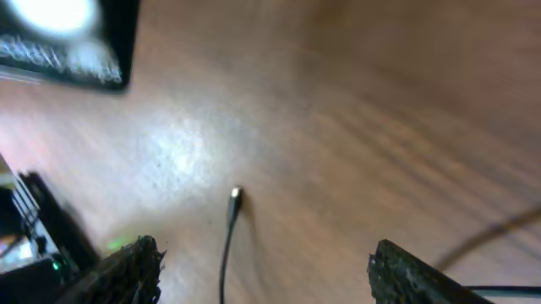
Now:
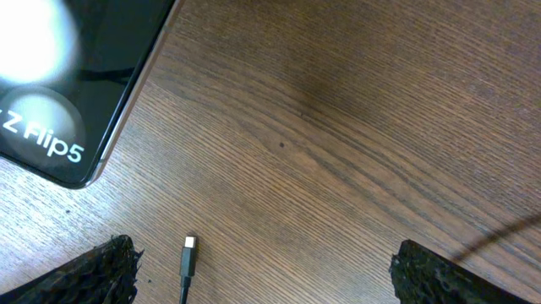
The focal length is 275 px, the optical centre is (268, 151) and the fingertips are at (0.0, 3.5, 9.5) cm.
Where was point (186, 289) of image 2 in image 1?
[230, 231]
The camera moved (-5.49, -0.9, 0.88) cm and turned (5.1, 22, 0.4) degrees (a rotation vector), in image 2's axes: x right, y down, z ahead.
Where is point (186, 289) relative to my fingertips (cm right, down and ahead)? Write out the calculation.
In image 1: (230, 231)
Lens distortion: small
With the camera's turn undone = (230, 231) rotated by (-5.1, -22, -0.4) degrees = (107, 273)
Shift in x = 107 - 186 = -79 px
Pixels from centre = 107 - 268 = -161 px
Depth = (focal length * move right - pixels from centre * move ahead) / shift = (275 * (-5.49) - (-161) * 0.88) / (-79) = (-1509.75 - (-141.68)) / (-79) = -1368.07 / (-79) = 17.3 cm
Right of the camera = (x - centre x) * depth / focal length = (186 - 268) * 17.3 / 275 = -5.2 cm
Down from the camera = (y - centre y) * depth / focal length = (289 - 151) * 17.3 / 275 = 8.7 cm
Offset = (right, down, depth) - fingertips = (-5.2, 8.7, 17.3) - (0.0, 3.5, 9.5) = (-5.2, 5.2, 7.8) cm
Between the fingers? no
